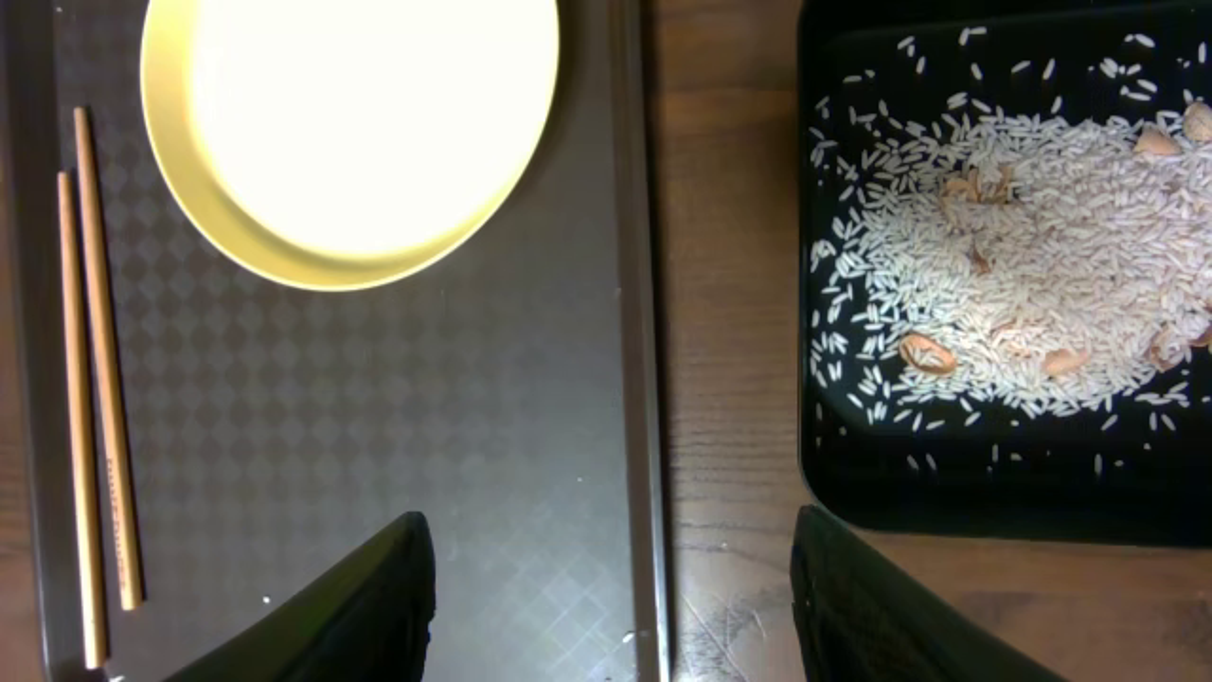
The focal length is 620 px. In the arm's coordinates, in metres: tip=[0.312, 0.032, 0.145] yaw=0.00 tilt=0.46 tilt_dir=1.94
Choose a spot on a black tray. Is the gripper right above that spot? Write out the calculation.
Black tray: pixel (1033, 495)
Going straight down, the gripper lands at: (671, 426)
Offset right in the image ≈ 0.131 m
Offset up in the image ≈ -0.021 m
Image right, in the arm's axes = (cos(yaw), sin(yaw)) = (cos(0.00), sin(0.00)) = (1.000, 0.000)
Image up, in the arm's axes = (-sin(yaw), cos(yaw)) = (0.000, 1.000)
Move = offset right × image right + offset up × image up = 0.131 × (1.000, 0.000) + (-0.021) × (0.000, 1.000) = (0.131, -0.021) m
Goal = tip + move = (0.312, 0.032) + (0.131, -0.021) = (0.443, 0.011) m
Length of the move = √(0.131² + (-0.021)²) = 0.133 m
Lined up (within 0.02 m)? 0.133 ≥ 0.02, so no
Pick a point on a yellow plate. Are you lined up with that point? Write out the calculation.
Yellow plate: pixel (347, 114)
Going straight down, the gripper lands at: (671, 426)
Offset right in the image ≈ -0.138 m
Offset up in the image ≈ 0.131 m
Image right, in the arm's axes = (cos(yaw), sin(yaw)) = (cos(0.00), sin(0.00)) = (1.000, 0.000)
Image up, in the arm's axes = (-sin(yaw), cos(yaw)) = (0.000, 1.000)
Move = offset right × image right + offset up × image up = -0.138 × (1.000, 0.000) + 0.131 × (0.000, 1.000) = (-0.138, 0.131) m
Goal = tip + move = (0.312, 0.032) + (-0.138, 0.131) = (0.174, 0.163) m
Length of the move = √((-0.138)² + 0.131²) = 0.190 m
Lined up (within 0.02 m)? 0.190 ≥ 0.02, so no
